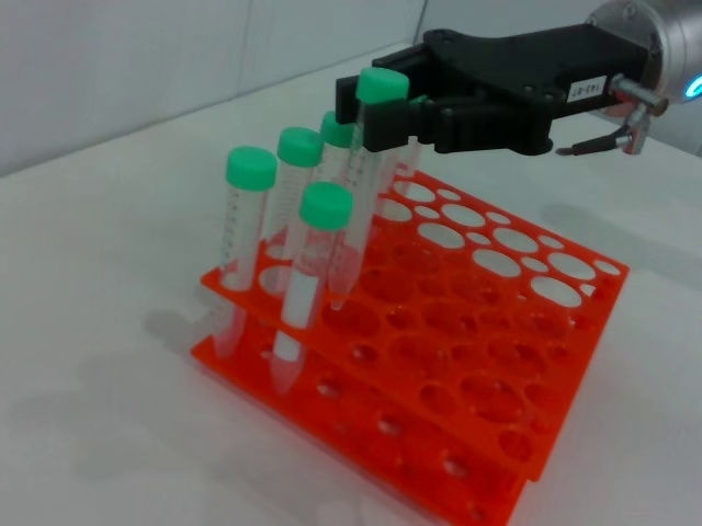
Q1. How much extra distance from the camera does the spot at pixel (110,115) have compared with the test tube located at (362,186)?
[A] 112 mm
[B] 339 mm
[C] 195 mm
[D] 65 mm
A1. C

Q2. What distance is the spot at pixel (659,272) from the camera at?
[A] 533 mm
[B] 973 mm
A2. A

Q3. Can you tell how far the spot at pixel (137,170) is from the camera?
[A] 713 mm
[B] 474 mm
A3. B

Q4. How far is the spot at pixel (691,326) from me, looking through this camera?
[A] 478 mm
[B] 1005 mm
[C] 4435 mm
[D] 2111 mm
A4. A

